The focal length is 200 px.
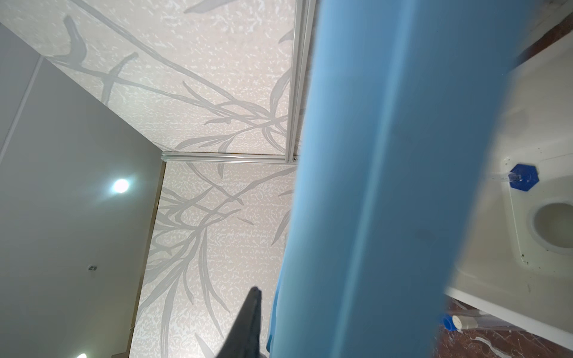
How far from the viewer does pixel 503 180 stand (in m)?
0.35

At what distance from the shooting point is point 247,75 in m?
0.48

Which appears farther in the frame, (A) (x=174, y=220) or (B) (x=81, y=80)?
(A) (x=174, y=220)

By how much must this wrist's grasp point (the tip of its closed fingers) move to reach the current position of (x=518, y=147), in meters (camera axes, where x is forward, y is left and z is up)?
(0.245, -0.404, 0.102)

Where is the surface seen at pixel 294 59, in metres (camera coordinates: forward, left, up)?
(0.386, -0.028, 0.216)

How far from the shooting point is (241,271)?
78.3 cm

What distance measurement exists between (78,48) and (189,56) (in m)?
0.23

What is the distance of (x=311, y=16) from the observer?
1.021ft

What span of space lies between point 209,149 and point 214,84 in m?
0.38

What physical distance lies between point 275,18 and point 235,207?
2.112 ft

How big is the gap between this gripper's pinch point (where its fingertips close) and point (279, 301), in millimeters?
34

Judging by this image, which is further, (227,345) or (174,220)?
(174,220)

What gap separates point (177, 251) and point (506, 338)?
92.4 centimetres

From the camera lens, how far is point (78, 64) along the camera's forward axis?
456mm

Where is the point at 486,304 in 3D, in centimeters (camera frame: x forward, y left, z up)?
(22.5, -23.2, -13.0)

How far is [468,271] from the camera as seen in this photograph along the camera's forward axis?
0.32 meters

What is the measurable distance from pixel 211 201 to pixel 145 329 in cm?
48.5

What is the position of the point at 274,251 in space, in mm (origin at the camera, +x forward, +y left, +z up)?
(802, 20, -267)

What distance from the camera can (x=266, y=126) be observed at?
677mm

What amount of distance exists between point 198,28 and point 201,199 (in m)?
0.61

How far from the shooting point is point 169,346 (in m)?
0.72

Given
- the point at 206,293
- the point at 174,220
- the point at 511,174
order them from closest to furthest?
the point at 511,174
the point at 206,293
the point at 174,220

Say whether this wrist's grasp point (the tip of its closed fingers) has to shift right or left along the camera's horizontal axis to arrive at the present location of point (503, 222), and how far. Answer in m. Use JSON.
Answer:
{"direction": "right", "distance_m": 0.376}

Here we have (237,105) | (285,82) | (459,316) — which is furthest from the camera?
(237,105)

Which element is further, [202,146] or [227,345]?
[202,146]

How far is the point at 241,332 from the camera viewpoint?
0.07m

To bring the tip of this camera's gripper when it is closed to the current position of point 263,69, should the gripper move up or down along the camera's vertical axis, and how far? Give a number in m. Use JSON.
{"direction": "up", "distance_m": 0.288}
